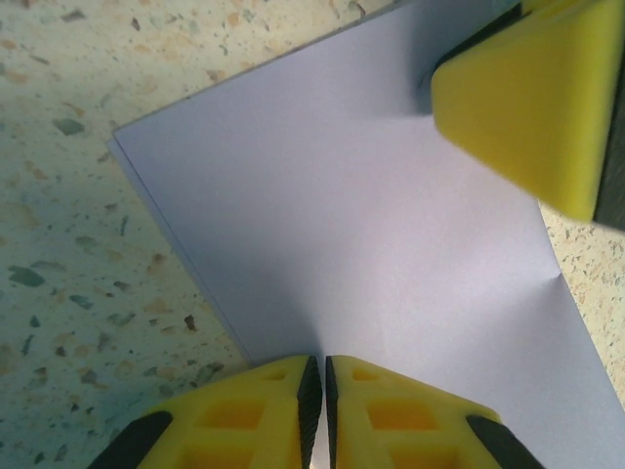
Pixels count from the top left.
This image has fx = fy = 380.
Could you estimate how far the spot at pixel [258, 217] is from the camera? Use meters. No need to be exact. It's about 0.08 m away.
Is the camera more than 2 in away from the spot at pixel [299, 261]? Yes
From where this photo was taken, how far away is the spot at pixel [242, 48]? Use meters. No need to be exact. 0.07 m.
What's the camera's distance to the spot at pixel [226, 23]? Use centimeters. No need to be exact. It's roughly 7 cm from the lens.
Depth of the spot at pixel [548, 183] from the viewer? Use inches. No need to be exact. Around 3 in.
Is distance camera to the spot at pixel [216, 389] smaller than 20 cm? Yes
